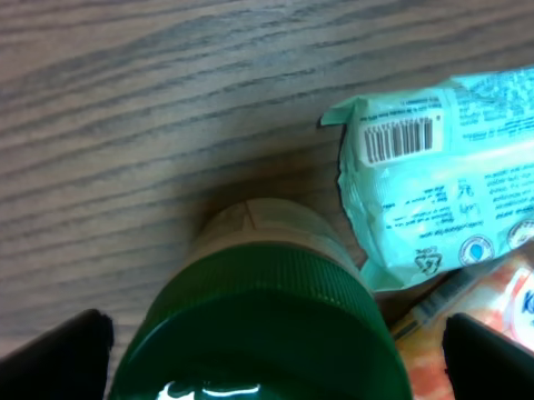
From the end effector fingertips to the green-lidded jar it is 29 millimetres.
